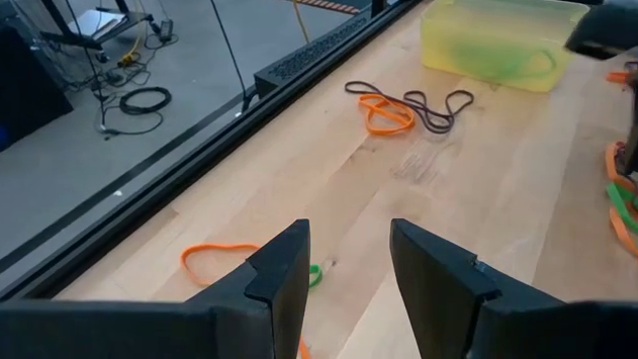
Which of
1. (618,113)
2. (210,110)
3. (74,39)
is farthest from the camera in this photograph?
(74,39)

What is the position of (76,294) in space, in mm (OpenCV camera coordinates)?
(-194, 92, 259)

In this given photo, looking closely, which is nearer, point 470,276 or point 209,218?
point 470,276

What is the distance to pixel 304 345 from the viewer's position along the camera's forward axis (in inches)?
8.82

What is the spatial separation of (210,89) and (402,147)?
194.1cm

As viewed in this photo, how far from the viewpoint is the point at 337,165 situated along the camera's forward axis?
1.115 feet

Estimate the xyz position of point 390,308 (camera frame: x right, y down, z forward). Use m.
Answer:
(0.052, 0.094, 0.237)

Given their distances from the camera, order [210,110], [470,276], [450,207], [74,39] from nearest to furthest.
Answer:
1. [470,276]
2. [450,207]
3. [210,110]
4. [74,39]

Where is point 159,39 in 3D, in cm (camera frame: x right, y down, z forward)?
(-126.7, -110.7, 259.3)

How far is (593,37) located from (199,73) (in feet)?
7.513

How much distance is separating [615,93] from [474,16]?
0.205 metres

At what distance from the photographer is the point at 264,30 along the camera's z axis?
8.441 feet

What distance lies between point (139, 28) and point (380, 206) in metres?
3.041

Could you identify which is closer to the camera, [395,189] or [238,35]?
[395,189]

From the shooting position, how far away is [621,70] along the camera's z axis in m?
0.426

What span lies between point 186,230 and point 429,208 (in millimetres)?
220

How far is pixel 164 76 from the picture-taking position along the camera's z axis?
2.199 metres

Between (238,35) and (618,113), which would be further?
(238,35)

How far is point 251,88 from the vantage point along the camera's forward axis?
202.0cm

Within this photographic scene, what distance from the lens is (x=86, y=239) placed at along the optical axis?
0.276 m

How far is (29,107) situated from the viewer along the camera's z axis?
1.824 metres

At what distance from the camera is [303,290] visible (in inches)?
3.65

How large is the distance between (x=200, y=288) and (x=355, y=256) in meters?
0.126
